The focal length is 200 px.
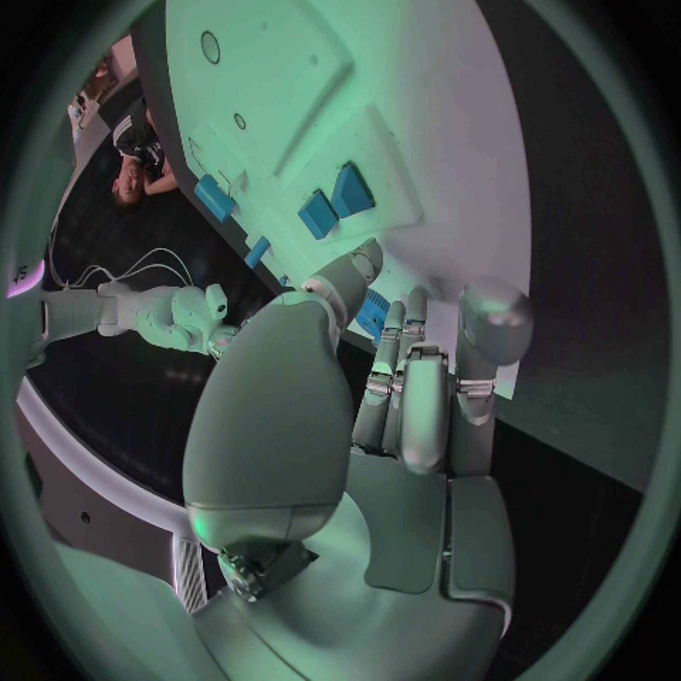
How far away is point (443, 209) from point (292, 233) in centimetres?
16.5

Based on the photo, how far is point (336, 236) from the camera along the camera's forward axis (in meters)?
0.139

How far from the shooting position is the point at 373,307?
17.8 cm

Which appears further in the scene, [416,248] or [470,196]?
[416,248]

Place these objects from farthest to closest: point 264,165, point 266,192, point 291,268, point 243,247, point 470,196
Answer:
point 243,247 > point 291,268 > point 266,192 > point 264,165 > point 470,196

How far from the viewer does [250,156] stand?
4.92 inches

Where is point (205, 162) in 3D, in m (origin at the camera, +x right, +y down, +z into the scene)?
(-0.155, -0.161, 0.146)

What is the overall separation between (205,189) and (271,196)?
138 mm

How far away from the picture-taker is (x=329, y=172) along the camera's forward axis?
9.4cm

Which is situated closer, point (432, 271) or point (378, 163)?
point (378, 163)

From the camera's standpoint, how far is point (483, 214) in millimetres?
65

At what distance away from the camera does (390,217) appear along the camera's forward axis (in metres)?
0.097

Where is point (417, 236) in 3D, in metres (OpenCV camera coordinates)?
(0.045, -0.049, 0.101)

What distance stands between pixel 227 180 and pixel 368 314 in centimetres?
18.2

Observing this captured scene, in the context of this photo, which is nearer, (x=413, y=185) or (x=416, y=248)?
(x=413, y=185)

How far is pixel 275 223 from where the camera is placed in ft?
0.667

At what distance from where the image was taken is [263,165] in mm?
120

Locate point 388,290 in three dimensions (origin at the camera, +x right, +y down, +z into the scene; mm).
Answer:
(40, -35, 163)

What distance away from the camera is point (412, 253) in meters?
0.113

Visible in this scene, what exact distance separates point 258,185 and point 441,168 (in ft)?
0.576

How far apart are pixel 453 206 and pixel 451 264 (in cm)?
3.2

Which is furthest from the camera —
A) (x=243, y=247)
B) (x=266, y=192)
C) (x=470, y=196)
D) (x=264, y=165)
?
(x=243, y=247)

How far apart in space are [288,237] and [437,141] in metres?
0.190
